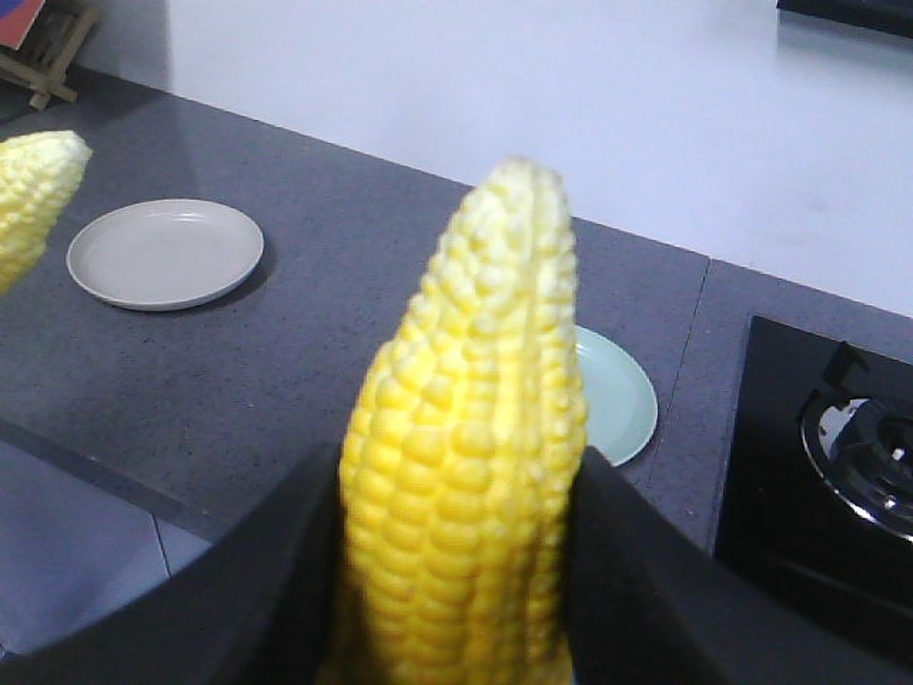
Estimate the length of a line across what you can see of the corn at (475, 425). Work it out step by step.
Real size ~ 3.4 cm
Endpoints: (351, 417), (584, 432)
Size in the image = sqrt((584 - 351)**2 + (432 - 417)**2) = 233 px
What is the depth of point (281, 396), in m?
0.666
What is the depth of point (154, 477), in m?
0.592
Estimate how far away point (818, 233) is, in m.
0.857
